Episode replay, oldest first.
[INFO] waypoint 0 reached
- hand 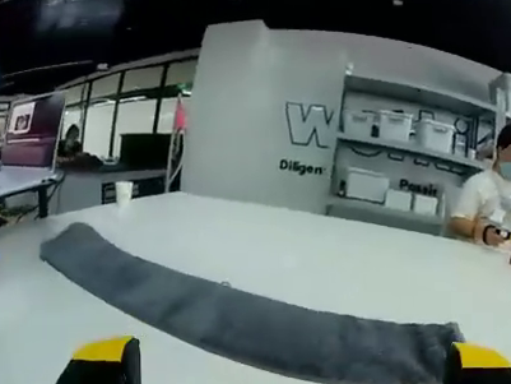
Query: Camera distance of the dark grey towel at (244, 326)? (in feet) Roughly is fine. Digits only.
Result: 1
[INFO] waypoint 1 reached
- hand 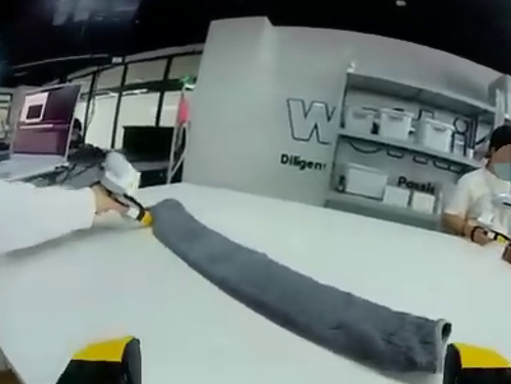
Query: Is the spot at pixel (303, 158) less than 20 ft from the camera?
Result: yes
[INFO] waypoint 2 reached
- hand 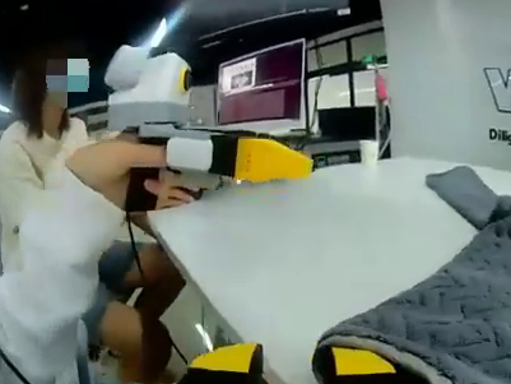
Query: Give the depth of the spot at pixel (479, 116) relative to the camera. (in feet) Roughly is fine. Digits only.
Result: 6
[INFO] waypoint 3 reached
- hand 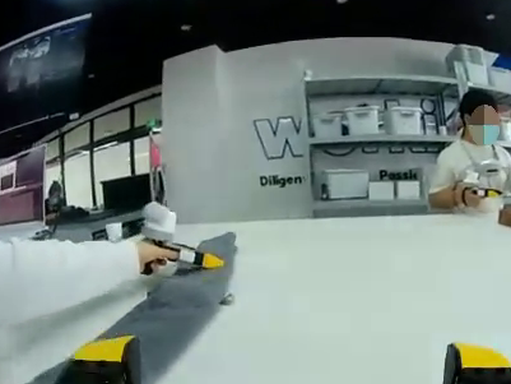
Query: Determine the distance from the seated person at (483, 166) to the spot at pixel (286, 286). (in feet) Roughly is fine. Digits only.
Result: 4
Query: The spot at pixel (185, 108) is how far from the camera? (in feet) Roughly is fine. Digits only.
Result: 10
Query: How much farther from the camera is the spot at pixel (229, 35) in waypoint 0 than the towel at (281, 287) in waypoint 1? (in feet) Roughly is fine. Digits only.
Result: 8
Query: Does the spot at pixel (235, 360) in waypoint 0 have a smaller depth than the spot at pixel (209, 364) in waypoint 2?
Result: no
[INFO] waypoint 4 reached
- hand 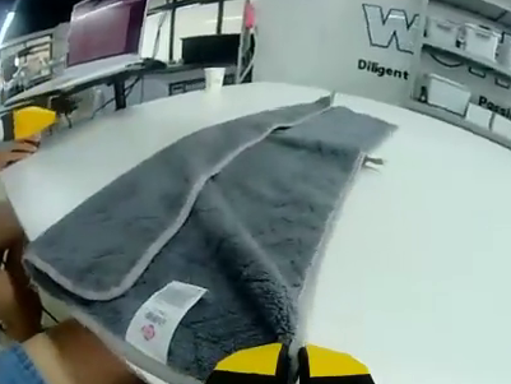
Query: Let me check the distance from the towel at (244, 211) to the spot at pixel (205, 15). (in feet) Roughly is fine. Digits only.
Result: 14
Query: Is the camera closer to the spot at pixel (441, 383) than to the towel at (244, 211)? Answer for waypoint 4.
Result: yes
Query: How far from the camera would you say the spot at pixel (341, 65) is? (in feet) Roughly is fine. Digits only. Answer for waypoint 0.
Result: 9
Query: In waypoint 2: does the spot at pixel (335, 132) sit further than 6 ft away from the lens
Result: yes
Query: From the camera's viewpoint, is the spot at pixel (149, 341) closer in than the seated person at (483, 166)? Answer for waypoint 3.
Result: yes
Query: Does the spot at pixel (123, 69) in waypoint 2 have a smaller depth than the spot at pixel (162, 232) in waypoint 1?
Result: yes
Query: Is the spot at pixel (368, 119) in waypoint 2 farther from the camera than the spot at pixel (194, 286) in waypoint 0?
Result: yes
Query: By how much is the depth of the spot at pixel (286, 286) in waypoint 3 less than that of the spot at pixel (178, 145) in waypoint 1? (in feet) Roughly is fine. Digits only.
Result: 8
